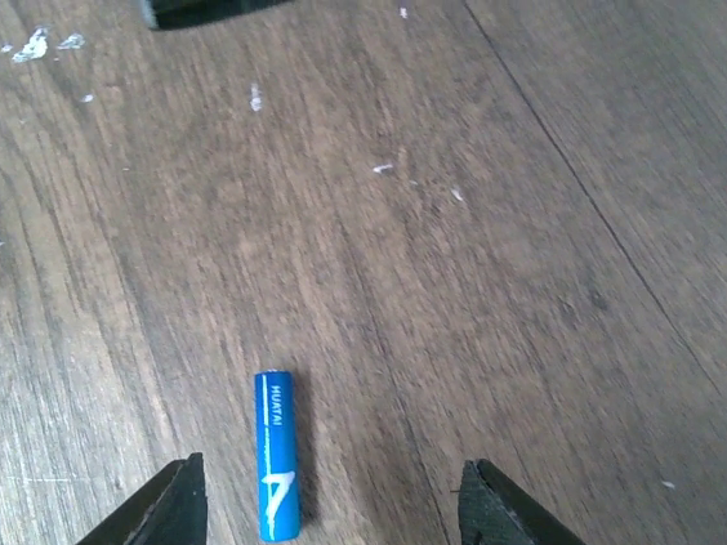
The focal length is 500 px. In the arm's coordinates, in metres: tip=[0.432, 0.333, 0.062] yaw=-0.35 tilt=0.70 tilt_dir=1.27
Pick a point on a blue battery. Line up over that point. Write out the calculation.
Blue battery: at (279, 496)
Where the gripper would land: (359, 476)
Error right in the picture ≈ -0.020 m
Error up in the picture ≈ -0.004 m
Picture right, in the arm's axes = (cos(yaw), sin(yaw)) = (cos(-0.35), sin(-0.35)) = (0.939, -0.343)
Picture up, in the arm's axes = (-sin(yaw), cos(yaw)) = (0.343, 0.939)
Move = error right × picture right + error up × picture up = -0.020 × (0.939, -0.343) + (-0.004) × (0.343, 0.939) = (-0.020, 0.003) m
New position = tip + move = (0.432, 0.333) + (-0.020, 0.003) = (0.412, 0.336) m
Length of the move = √((-0.020)² + 0.003²) = 0.02022 m
Lined up before moving (within 0.02 m)? 0.02022 ≥ 0.02, so no
